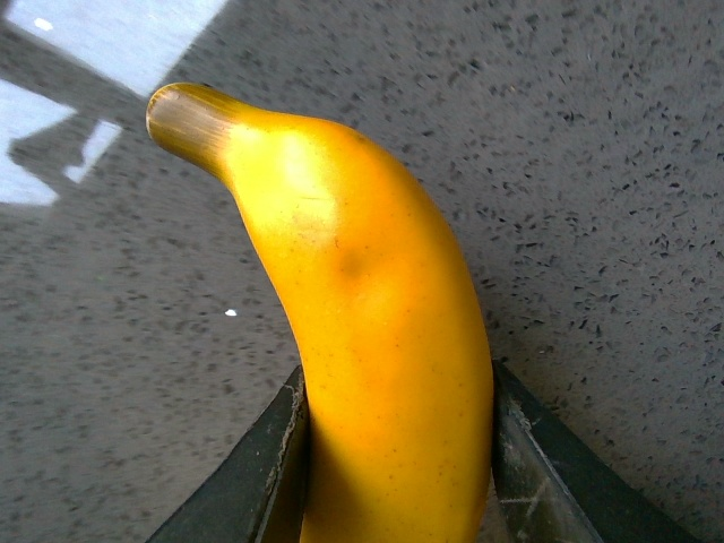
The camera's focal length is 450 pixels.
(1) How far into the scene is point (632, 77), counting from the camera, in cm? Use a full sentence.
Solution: From where the picture was taken, point (632, 77) is about 12.2 cm away.
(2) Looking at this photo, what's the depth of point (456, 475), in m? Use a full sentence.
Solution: Looking through the camera, point (456, 475) is about 0.077 m away.
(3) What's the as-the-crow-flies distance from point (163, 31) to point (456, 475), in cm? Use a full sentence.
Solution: The distance separating point (163, 31) and point (456, 475) is roughly 14.5 cm.
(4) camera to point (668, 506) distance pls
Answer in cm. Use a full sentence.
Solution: In camera coordinates, point (668, 506) has a depth of 13.3 cm.
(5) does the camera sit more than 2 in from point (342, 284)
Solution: Yes.
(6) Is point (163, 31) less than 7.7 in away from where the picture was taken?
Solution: Yes.
